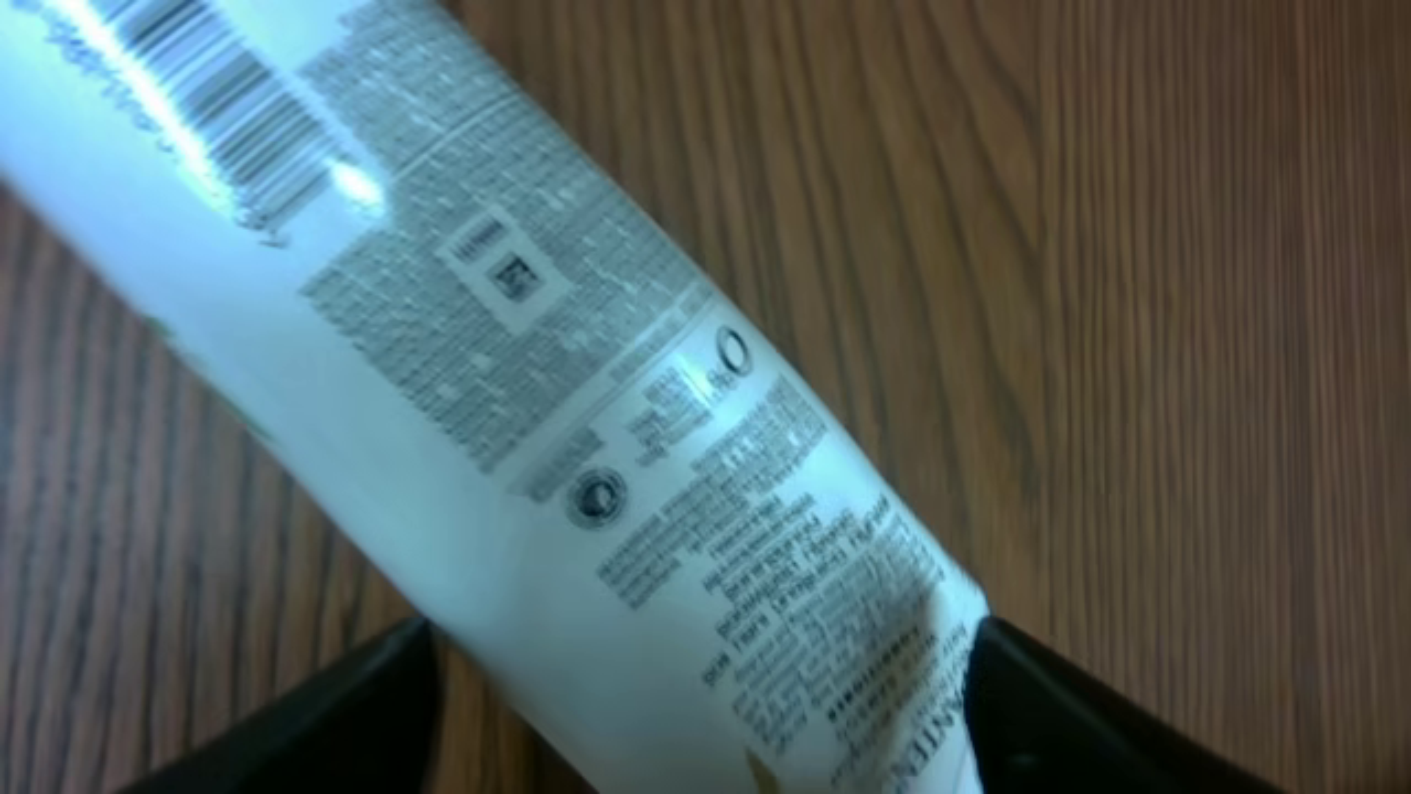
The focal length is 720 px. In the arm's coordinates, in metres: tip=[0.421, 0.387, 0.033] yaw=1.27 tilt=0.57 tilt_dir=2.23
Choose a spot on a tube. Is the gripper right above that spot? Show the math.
Tube: at (644, 638)
Going straight down, the gripper lands at: (697, 656)
Gap right in the picture ≈ -0.009 m
Gap up in the picture ≈ 0.005 m
Picture right, in the arm's axes = (cos(yaw), sin(yaw)) = (cos(1.27), sin(1.27)) = (0.296, 0.955)
Picture up, in the arm's axes = (-sin(yaw), cos(yaw)) = (-0.955, 0.296)
Move = gap right · picture right + gap up · picture up = -0.009 · (0.296, 0.955) + 0.005 · (-0.955, 0.296) = (-0.007, -0.007) m
New position = tip + move = (0.421, 0.387) + (-0.007, -0.007) = (0.414, 0.380) m
Distance to move = √((-0.007)² + (-0.007)²) = 0.010 m
Lined up (within 0.02 m)? 0.010 < 0.02, so yes
